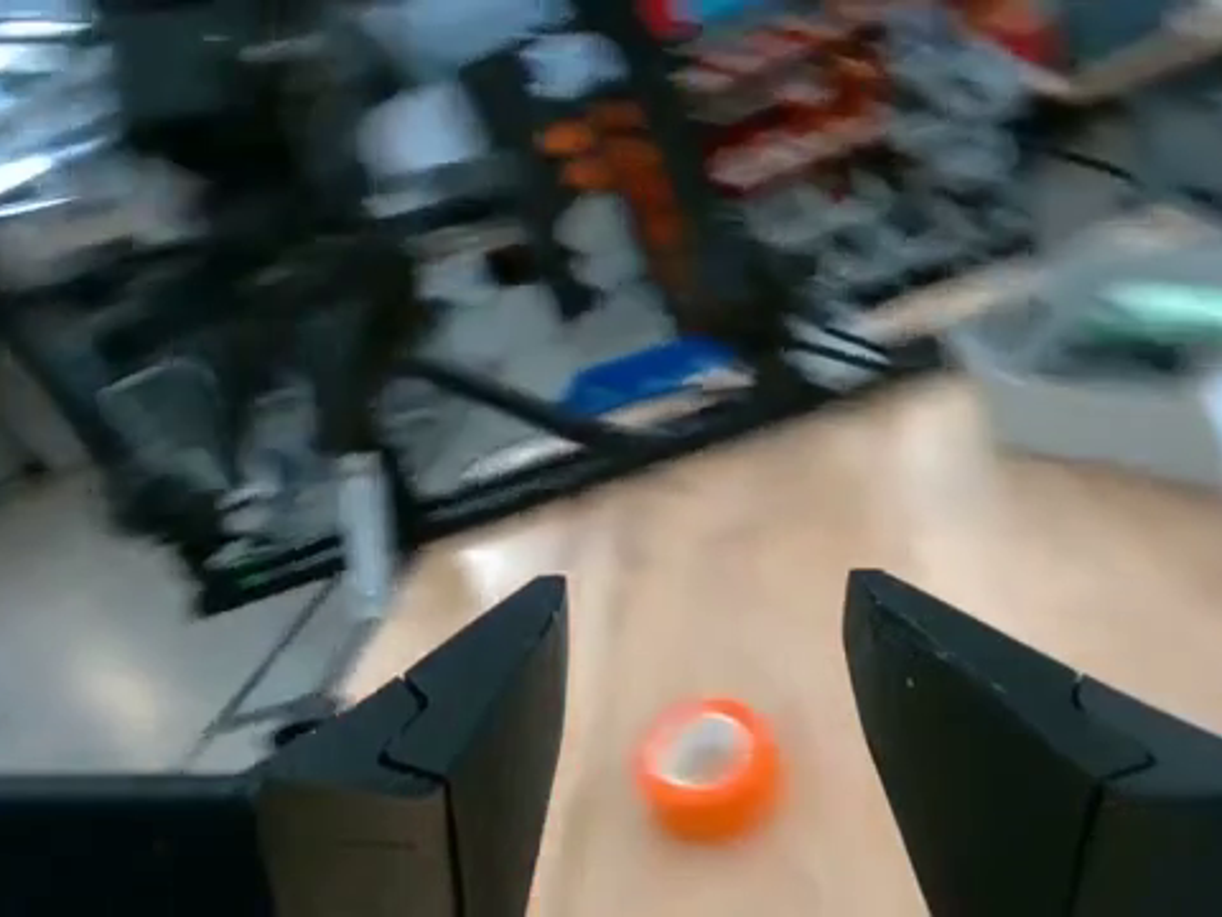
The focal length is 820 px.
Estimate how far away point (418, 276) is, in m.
0.29
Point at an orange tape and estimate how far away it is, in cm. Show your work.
Location: (709, 755)
Endpoints: (687, 704), (731, 837)
Span in the image = sqrt((731 - 687)^2 + (837 - 704)^2) = 140 px
True span ≈ 6.5 cm
Depth = focal length * true span / span in the image = 820 * 6.5 / 140 = 38.1 cm
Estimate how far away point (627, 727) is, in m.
0.45
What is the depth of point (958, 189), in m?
2.17
